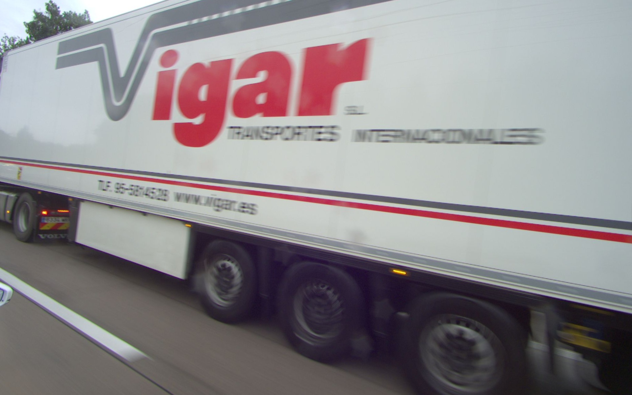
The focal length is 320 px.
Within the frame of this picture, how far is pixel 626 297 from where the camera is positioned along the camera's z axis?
6.26 ft

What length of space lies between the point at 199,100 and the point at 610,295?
426cm

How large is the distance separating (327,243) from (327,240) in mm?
51

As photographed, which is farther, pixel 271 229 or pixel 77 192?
pixel 77 192

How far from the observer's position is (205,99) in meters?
4.00

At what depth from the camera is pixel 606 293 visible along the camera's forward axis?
6.44 ft

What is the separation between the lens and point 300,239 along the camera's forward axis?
314cm

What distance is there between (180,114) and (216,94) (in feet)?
2.18

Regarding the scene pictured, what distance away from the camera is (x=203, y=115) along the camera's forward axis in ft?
13.2

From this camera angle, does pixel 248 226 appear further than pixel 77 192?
No

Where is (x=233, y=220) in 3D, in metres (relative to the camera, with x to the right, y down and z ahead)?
(-0.95, 0.15, 3.67)

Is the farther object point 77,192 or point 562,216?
point 77,192

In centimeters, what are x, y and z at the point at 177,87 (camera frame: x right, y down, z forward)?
(-185, -151, 431)

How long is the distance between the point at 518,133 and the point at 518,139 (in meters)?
0.04

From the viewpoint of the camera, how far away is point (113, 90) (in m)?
5.12

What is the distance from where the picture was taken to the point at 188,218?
3977mm

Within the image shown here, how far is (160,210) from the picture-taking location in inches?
170

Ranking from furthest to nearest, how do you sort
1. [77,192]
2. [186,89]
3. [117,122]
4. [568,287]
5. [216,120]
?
1. [77,192]
2. [117,122]
3. [186,89]
4. [216,120]
5. [568,287]

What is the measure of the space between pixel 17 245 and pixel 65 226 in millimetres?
870

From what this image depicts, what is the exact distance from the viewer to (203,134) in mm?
4013

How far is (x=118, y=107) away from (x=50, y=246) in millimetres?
2295

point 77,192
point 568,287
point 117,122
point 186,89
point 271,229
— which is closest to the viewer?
point 568,287

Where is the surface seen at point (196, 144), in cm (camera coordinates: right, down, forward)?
(-151, -75, 407)
